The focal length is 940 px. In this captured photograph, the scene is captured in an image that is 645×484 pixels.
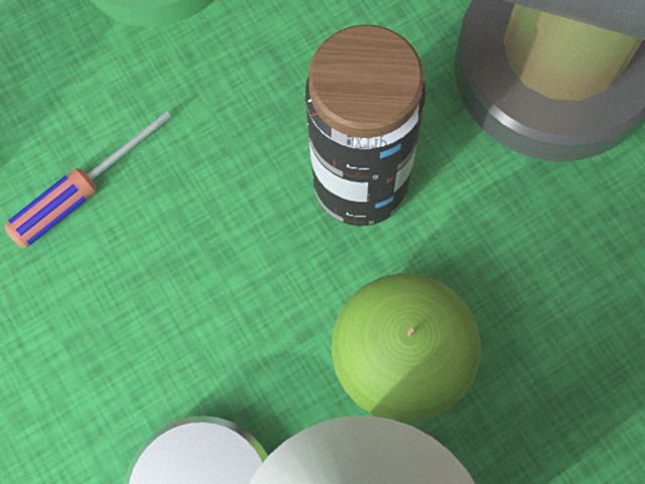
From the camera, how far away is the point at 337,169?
1.642 ft

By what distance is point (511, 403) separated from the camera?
55.6 centimetres

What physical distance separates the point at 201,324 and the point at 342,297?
3.45 inches

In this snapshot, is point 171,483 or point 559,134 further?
point 559,134

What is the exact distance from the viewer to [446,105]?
612 mm

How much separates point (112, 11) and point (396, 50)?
0.821 ft

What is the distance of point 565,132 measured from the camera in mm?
567

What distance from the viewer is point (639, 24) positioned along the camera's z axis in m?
0.454

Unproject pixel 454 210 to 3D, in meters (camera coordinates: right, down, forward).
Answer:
(0.083, -0.020, 0.591)

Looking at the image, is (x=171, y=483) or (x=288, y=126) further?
(x=288, y=126)

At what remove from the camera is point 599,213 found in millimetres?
589

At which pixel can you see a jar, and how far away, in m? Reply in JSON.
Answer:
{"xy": [364, 122], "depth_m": 0.444}

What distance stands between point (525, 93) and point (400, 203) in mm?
101

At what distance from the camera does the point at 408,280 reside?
1.683 ft

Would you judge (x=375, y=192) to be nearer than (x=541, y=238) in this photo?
Yes

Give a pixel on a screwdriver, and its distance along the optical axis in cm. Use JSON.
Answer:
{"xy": [65, 196], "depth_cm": 57.8}

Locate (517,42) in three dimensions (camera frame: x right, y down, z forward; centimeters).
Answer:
(11.4, -11.7, 55.3)

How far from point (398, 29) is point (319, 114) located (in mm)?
196

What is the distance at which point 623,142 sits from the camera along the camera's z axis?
60.2 cm
